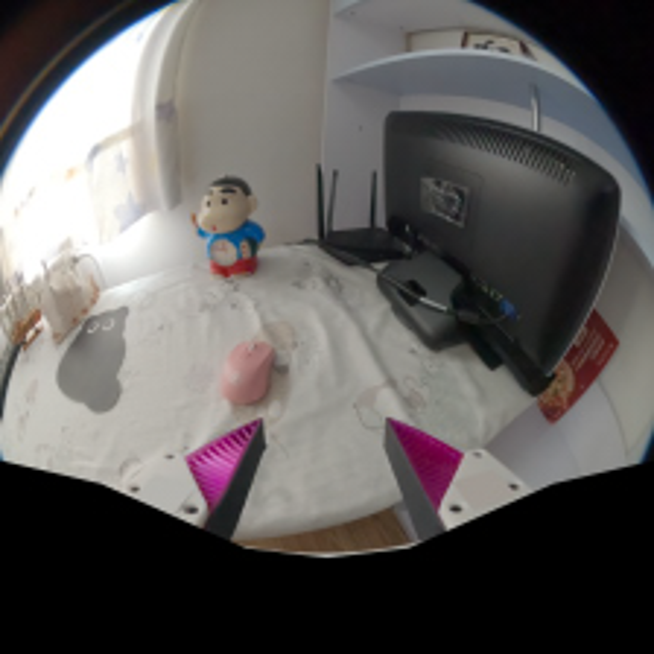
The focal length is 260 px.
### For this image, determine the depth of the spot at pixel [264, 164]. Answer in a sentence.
The spot at pixel [264, 164] lies at roughly 26.7 inches from the camera.

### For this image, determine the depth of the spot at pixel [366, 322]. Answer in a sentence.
The spot at pixel [366, 322] lies at roughly 18.0 inches from the camera.

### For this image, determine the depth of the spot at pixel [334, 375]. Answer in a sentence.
The spot at pixel [334, 375] lies at roughly 14.4 inches from the camera.

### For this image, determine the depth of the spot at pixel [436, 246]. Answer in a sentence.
The spot at pixel [436, 246] lies at roughly 16.5 inches from the camera.

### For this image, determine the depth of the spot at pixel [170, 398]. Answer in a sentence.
The spot at pixel [170, 398] lies at roughly 12.2 inches from the camera.

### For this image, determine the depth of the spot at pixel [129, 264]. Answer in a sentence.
The spot at pixel [129, 264] lies at roughly 27.1 inches from the camera.

